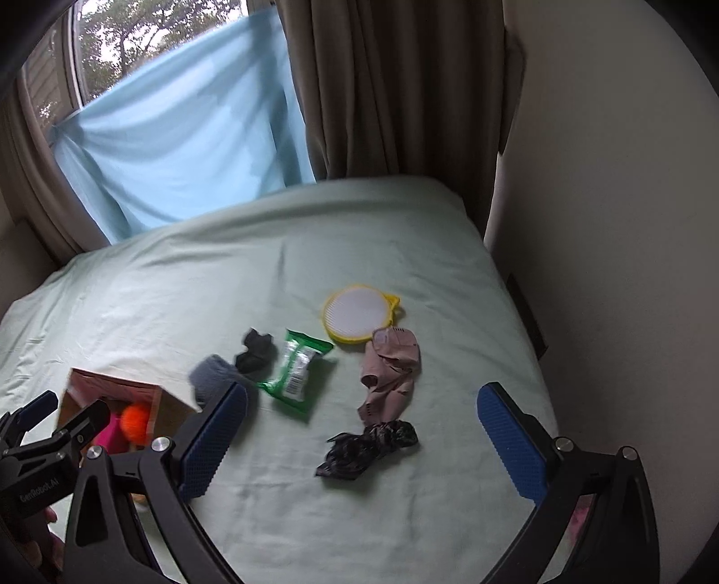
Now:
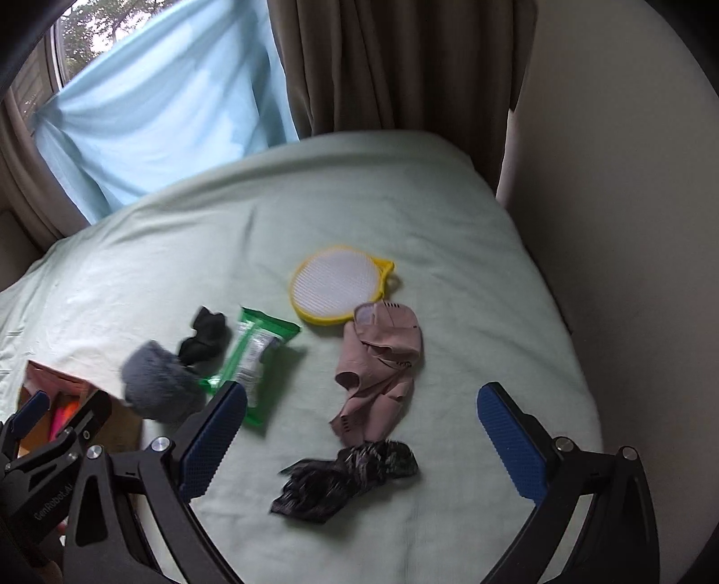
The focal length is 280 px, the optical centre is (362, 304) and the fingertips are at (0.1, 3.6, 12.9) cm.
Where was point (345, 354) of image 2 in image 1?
[367, 363]
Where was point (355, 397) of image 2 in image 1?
[374, 392]
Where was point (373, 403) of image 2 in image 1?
[386, 396]
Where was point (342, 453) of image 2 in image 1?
[367, 429]
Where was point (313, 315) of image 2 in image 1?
[342, 336]
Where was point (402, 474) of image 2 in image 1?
[407, 442]
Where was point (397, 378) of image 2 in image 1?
[402, 379]
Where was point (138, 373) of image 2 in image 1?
[209, 379]
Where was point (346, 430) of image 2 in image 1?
[369, 414]
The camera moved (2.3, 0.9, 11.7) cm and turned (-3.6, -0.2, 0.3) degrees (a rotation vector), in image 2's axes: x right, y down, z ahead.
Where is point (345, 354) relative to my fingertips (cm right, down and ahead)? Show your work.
In image 1: (367, 363)
Lens distortion: small
With the camera's turn undone = (367, 363) rotated by (3.6, 0.2, -0.3) degrees = (368, 345)
Disparity in x = 368 - 345 = 23 px
Pixels from centre = 368 - 362 = 6 px
Depth = (focal length * move right - pixels from centre * move ahead) / disparity = (280 * 2.3 - 6 * 11.7) / 23 = (644 - 70.2) / 23 = 573.8 / 23 = 24.9 cm
Right of the camera = (x - centre x) * depth / focal length = (345 - 362) * 24.9 / 280 = -1.5 cm
Down from the camera = (y - centre y) * depth / focal length = (354 - 304) * 24.9 / 280 = 4.4 cm
From the fingertips = (right, down, depth) - fingertips = (-1.5, 4.4, 24.9) - (0.1, 3.6, 12.9) = (-1.6, 0.8, 12.0) cm
Is that point where the fingertips would close? no
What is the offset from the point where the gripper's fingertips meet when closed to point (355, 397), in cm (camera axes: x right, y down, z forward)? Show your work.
In image 1: (374, 392)
Lens distortion: small
With the camera's turn undone = (374, 392) rotated by (3.6, 0.2, -0.3) degrees = (375, 373)
Disparity in y = 373 - 397 = -24 px
Pixels from centre = 373 - 304 = 69 px
Depth = (focal length * move down - pixels from centre * move ahead) / disparity = (280 * 0.9 - 69 * 11.7) / (-24) = (252 - 807.3) / (-24) = -555.3 / (-24) = 23.1 cm
Right of the camera: about -0.6 cm
Down from the camera: about 8.0 cm
From the fingertips = (right, down, depth) - fingertips = (-0.6, 8.0, 23.1) - (0.1, 3.6, 12.9) = (-0.7, 4.4, 10.2) cm
Is that point where the fingertips would close? no
